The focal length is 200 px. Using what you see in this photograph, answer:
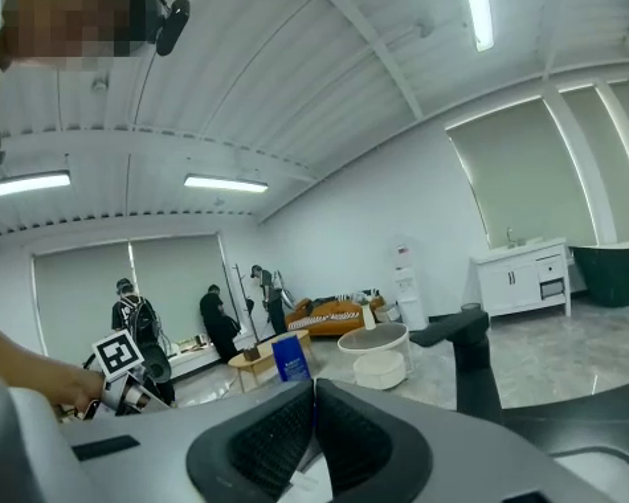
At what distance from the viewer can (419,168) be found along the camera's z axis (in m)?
2.548

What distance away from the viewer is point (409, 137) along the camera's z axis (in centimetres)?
257.8

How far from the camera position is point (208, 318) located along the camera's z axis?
3337 millimetres

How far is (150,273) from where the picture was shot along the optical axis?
2.951 metres

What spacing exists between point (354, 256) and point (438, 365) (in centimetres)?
210.1

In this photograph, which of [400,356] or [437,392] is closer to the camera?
[437,392]

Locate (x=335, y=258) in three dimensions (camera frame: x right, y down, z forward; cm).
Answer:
(37.1, 12.4, 347.6)

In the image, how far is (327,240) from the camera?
3558 mm

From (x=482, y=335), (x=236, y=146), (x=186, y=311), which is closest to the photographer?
(x=482, y=335)

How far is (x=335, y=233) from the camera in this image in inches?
136.02

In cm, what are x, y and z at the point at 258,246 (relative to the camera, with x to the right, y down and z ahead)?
(-130.6, -12.4, 462.9)

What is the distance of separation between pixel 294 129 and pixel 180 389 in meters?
3.912

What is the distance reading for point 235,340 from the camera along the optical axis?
3485 millimetres

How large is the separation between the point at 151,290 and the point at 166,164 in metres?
2.176

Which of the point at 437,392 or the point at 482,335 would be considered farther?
the point at 437,392

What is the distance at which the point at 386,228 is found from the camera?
289.5 cm

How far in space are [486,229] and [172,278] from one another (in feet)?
16.262

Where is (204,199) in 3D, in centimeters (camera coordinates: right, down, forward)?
(-192.0, -96.1, 327.1)

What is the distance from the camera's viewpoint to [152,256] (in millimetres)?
3049

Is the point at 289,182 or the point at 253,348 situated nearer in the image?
the point at 253,348

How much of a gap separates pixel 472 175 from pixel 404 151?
98.0 centimetres

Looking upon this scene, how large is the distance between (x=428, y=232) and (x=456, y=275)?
688mm

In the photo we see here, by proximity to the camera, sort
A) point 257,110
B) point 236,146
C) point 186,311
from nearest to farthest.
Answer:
point 257,110, point 236,146, point 186,311
